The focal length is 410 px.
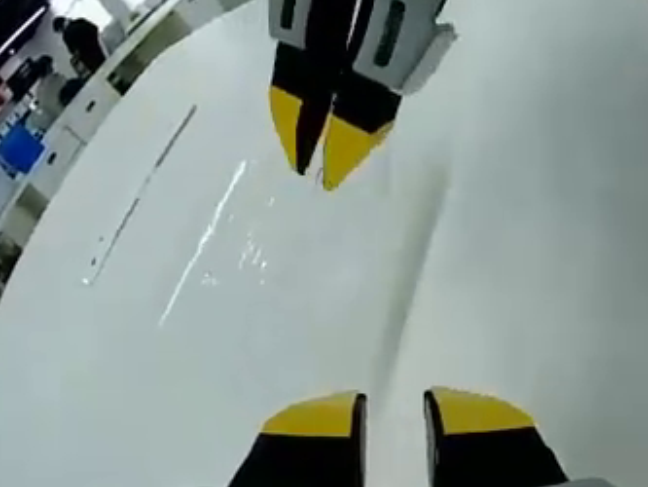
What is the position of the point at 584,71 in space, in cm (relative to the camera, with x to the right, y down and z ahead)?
(17.5, -11.6, 22.1)

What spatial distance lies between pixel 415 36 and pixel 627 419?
0.572ft

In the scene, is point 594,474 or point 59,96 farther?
point 59,96

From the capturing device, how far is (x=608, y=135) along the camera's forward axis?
0.620 ft

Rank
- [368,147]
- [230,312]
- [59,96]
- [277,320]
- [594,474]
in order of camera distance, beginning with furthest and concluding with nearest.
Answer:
1. [59,96]
2. [230,312]
3. [277,320]
4. [368,147]
5. [594,474]

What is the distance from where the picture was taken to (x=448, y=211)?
0.228 meters

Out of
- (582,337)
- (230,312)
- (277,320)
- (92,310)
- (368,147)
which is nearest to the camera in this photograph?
(582,337)

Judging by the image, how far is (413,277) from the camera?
0.218 m

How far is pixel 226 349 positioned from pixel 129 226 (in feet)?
0.952

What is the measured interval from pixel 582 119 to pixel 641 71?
0.210 feet

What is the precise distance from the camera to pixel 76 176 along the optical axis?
34.29 inches

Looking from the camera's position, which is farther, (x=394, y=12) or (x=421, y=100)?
(x=421, y=100)

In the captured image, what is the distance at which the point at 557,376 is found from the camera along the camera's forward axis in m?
0.148

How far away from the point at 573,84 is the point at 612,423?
0.212m

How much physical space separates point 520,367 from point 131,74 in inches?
136.06

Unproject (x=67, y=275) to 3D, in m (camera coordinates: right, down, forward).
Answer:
(-0.393, 0.058, 0.538)

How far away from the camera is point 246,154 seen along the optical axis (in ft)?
1.314

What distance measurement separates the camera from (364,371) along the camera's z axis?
20.5 cm

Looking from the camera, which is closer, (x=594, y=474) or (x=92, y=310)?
(x=594, y=474)

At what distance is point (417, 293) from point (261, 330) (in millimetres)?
106

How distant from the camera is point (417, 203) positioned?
0.801 ft

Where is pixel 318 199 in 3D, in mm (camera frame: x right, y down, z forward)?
(-4, -32, 299)

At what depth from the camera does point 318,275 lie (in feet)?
0.847
